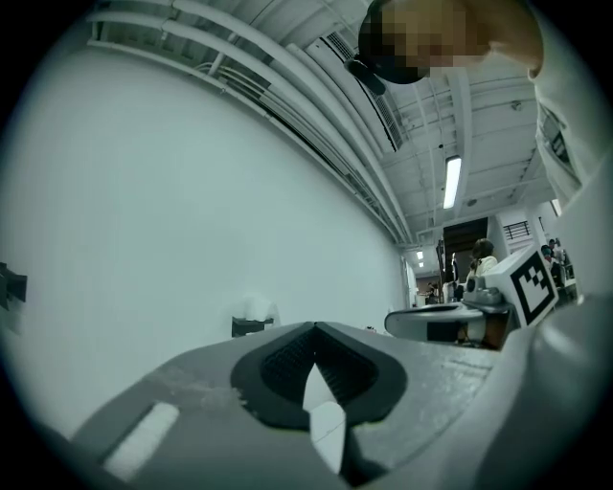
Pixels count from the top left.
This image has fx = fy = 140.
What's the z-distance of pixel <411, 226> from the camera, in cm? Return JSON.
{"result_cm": 311.2}
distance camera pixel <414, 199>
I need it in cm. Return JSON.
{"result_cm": 226.4}
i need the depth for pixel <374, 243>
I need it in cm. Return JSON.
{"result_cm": 220.3}
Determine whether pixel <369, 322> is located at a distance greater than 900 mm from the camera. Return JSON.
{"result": true}
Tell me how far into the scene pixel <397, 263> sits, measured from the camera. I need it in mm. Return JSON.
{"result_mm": 3580}
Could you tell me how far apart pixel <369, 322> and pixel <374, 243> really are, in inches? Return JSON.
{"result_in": 47.7}
